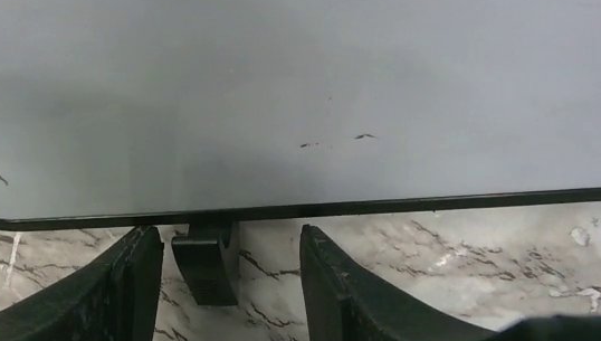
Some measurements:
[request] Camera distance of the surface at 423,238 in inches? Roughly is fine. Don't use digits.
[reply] Six inches.
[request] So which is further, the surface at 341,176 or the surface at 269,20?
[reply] The surface at 341,176.
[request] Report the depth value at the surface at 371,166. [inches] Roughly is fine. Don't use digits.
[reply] Five inches.
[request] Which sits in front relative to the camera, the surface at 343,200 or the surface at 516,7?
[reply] The surface at 516,7.
